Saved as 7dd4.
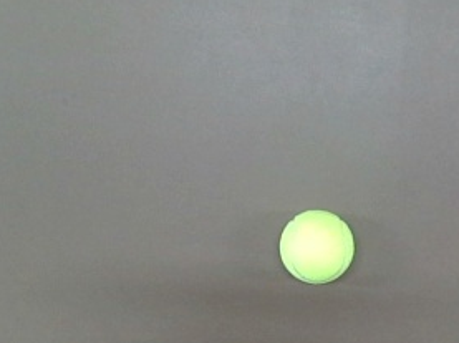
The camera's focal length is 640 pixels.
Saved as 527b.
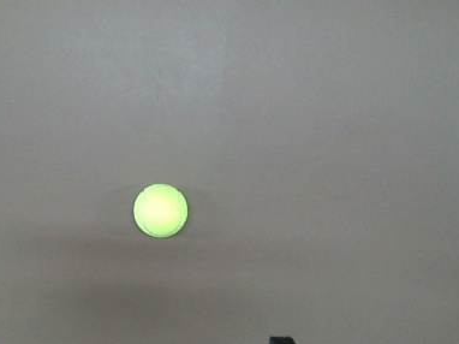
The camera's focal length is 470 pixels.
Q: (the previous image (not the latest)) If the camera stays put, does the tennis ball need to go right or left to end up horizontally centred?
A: left
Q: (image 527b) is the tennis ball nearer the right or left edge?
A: left
